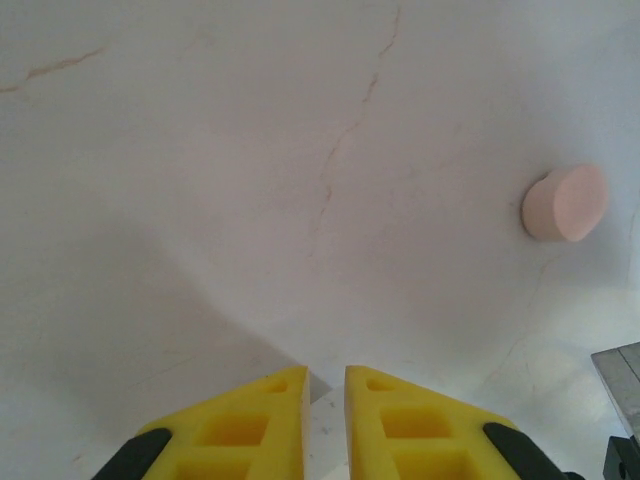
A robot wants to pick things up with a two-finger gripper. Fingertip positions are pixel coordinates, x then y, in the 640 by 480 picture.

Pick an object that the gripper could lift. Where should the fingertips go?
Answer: [[535, 161], [569, 243]]

